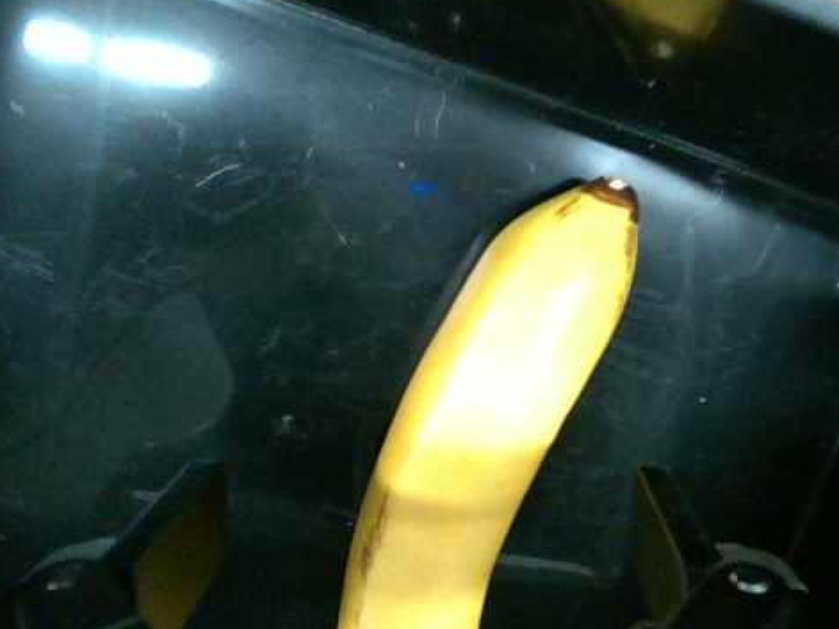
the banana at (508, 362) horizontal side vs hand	right
